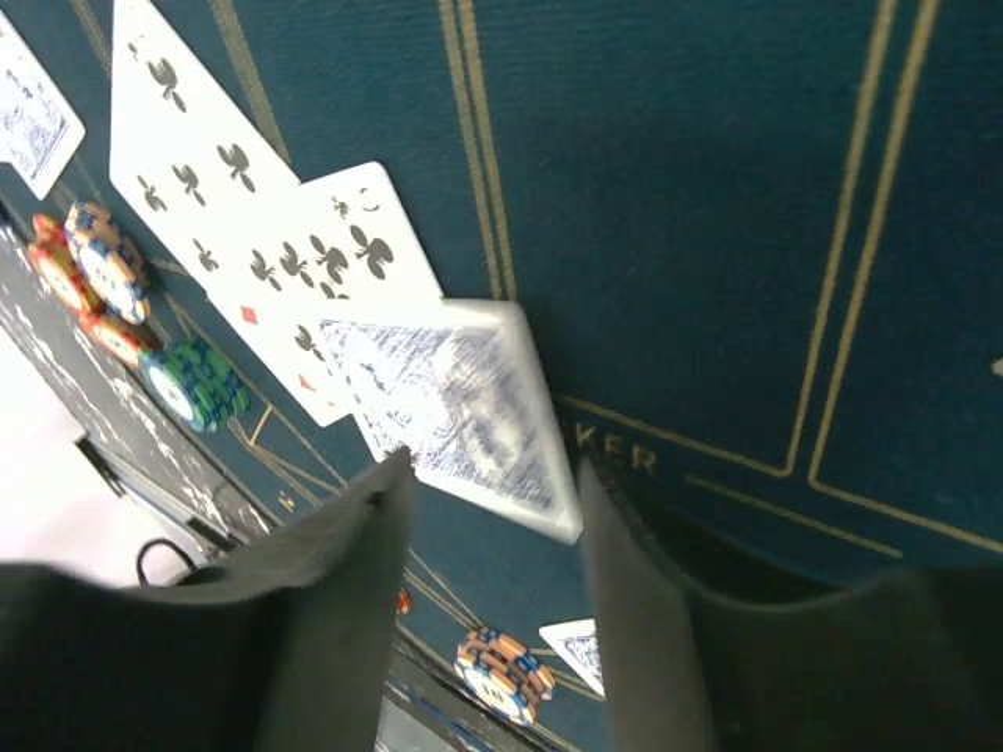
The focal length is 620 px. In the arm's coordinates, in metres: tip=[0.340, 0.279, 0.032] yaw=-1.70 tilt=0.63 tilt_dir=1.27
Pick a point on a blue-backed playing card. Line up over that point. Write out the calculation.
Blue-backed playing card: pixel (43, 129)
Going straight down, the gripper lands at: (517, 440)
Gap right in the image ≈ -0.206 m
Gap up in the image ≈ 0.032 m
Image right, in the arm's axes = (cos(yaw), sin(yaw)) = (cos(-1.70), sin(-1.70)) = (-0.129, -0.992)
Image up, in the arm's axes = (-sin(yaw), cos(yaw)) = (0.992, -0.129)
Move = gap right × image right + gap up × image up = -0.206 × (-0.129, -0.992) + 0.032 × (0.992, -0.129) = (0.058, 0.200) m
Target = tip + move = (0.340, 0.279) + (0.058, 0.200) = (0.398, 0.479) m
Length of the move = √(0.058² + 0.200²) = 0.208 m
Already lined up (within 0.02 m)? 0.208 ≥ 0.02, so no
